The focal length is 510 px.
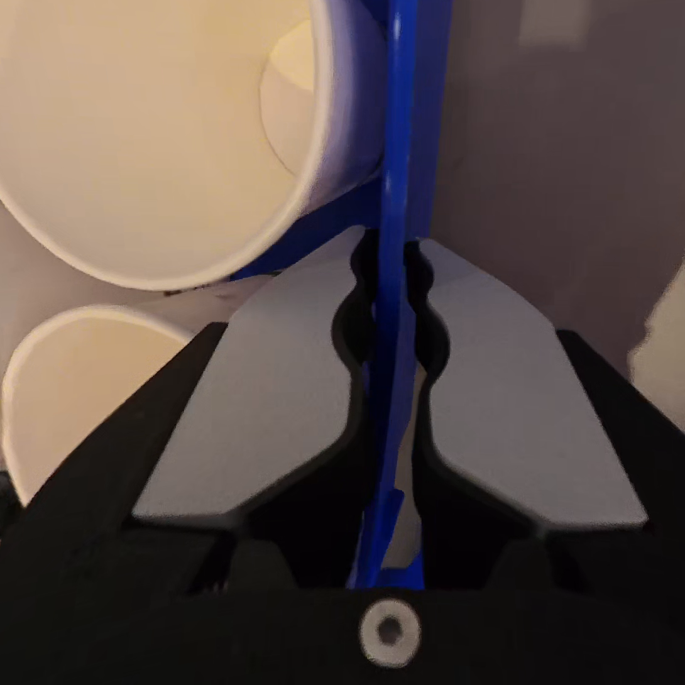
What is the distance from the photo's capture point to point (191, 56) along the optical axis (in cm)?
14.0

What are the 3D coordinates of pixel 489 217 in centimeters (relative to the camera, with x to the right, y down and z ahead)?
(5.8, -5.0, 18.8)

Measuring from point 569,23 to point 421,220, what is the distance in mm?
88

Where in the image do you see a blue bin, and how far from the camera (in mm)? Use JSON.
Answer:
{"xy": [405, 70], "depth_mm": 88}

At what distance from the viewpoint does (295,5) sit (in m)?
0.149

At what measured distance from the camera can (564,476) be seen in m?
0.068

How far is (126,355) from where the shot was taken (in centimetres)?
13.9

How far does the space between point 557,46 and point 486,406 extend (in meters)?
0.142

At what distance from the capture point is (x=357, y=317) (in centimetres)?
10.5

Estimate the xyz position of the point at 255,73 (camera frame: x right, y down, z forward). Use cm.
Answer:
(-2.9, -9.4, 16.8)

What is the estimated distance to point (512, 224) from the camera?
18.4cm

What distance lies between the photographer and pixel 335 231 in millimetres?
199

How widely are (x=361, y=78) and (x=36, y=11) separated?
73 mm

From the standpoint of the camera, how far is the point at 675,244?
0.519 ft
